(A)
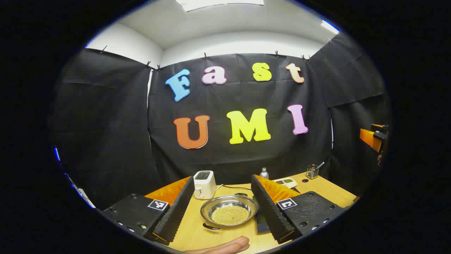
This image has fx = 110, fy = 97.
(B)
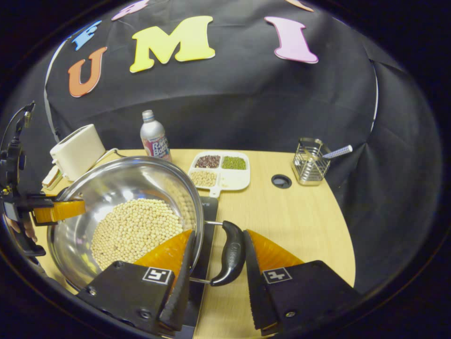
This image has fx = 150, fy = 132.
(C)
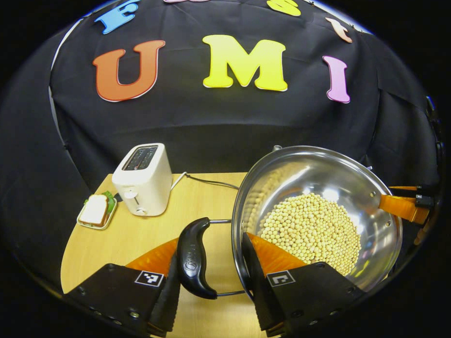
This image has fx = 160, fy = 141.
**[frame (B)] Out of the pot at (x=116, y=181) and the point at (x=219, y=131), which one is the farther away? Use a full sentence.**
Of the pot at (x=116, y=181) and the point at (x=219, y=131), the one sitting further away is the point at (x=219, y=131).

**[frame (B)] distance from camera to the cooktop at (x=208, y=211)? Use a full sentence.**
The distance between the lens and the cooktop at (x=208, y=211) is 25.8 cm.

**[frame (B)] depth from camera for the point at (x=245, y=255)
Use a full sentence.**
The point at (x=245, y=255) appears at a camera distance of 10.6 cm.

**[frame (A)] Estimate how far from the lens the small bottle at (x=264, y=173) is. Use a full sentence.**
The small bottle at (x=264, y=173) appears at a camera distance of 61.2 cm.

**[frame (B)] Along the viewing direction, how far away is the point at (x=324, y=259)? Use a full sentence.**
From where the picture was taken, the point at (x=324, y=259) is about 18.3 cm away.

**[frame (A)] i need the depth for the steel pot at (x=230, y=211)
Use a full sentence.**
The steel pot at (x=230, y=211) lies at roughly 42.0 cm from the camera.

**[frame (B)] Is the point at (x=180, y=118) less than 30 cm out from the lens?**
no

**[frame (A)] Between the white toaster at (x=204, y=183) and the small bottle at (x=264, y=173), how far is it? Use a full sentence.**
Taking depth into account, the small bottle at (x=264, y=173) and the white toaster at (x=204, y=183) are 36.4 cm apart.

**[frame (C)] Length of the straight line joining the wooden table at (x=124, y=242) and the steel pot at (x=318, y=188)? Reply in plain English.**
Straight-line distance, the wooden table at (x=124, y=242) to the steel pot at (x=318, y=188): 47.8 cm.

